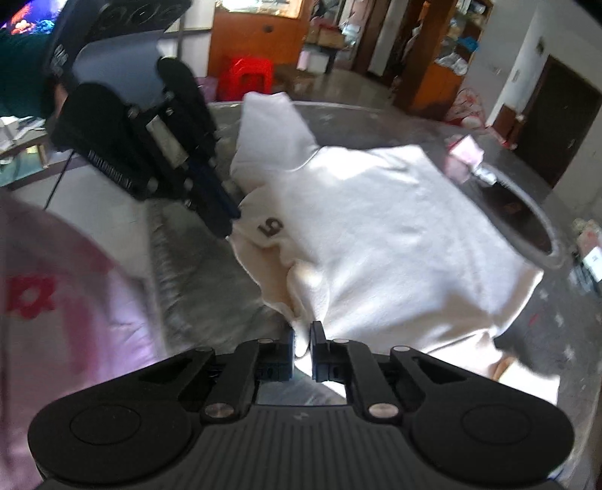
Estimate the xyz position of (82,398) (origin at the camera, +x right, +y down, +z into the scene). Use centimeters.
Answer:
(-5.6, 3.5, 4.8)

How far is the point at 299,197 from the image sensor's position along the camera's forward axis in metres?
0.26

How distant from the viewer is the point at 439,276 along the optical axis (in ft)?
0.78

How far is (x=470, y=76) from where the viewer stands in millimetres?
2598

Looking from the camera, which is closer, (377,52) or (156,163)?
(156,163)

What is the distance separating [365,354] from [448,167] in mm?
476

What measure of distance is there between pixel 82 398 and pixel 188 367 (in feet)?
0.11

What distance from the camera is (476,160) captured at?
46.1 centimetres

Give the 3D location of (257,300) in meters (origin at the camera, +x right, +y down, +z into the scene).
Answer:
(-0.029, 0.027, 0.183)

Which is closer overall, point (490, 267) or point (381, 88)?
point (490, 267)

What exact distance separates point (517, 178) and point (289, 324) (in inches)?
30.88

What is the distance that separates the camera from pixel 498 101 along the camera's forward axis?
2.48 meters

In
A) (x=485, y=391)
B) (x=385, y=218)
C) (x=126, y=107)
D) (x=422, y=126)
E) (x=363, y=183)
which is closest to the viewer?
(x=485, y=391)

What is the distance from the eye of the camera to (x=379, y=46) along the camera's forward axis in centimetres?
355.5

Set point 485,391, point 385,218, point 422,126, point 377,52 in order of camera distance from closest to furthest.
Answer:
point 485,391 < point 385,218 < point 422,126 < point 377,52

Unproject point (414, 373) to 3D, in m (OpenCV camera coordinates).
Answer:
(0.031, 0.031, 0.068)

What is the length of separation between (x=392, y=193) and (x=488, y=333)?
0.628ft

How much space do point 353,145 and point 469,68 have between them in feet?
12.79

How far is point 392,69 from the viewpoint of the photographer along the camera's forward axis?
342.5 centimetres

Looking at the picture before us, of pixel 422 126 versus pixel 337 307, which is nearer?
pixel 337 307

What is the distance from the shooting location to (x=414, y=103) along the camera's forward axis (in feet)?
9.30

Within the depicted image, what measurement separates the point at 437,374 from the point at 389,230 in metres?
0.20

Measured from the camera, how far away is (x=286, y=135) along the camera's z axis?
341 millimetres
